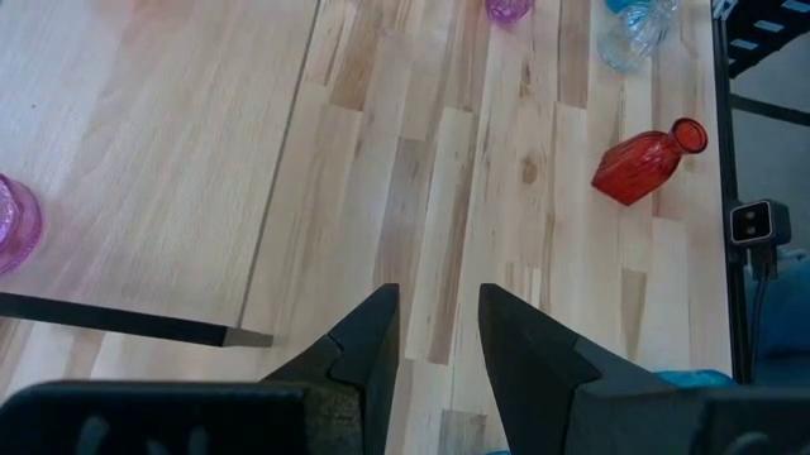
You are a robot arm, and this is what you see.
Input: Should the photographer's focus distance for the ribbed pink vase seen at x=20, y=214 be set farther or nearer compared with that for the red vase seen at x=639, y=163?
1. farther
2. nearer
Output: 2.
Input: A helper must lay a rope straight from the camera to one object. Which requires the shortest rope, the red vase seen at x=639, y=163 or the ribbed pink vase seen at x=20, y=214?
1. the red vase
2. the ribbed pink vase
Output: 2.
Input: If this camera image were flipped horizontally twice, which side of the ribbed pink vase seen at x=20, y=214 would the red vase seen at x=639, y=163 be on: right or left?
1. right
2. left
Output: 1.
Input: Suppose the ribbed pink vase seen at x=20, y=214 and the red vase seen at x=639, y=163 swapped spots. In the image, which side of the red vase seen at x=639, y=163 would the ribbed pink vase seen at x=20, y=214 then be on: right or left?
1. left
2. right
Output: 2.
